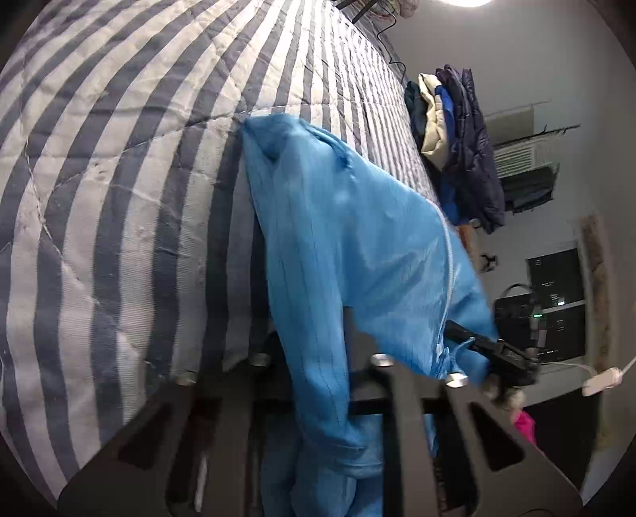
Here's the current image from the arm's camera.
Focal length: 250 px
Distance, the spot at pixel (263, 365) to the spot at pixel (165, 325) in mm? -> roughly 39 millimetres
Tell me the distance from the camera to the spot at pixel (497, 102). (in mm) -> roughly 1404 millimetres
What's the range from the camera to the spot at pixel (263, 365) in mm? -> roughly 75 millimetres
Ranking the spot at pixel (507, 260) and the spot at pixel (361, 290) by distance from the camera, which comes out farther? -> the spot at pixel (507, 260)
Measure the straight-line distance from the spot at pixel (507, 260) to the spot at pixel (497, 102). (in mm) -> roughly 2049 millimetres
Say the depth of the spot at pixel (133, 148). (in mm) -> roughly 68 millimetres
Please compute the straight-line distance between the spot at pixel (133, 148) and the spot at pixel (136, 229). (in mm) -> roughly 32 millimetres
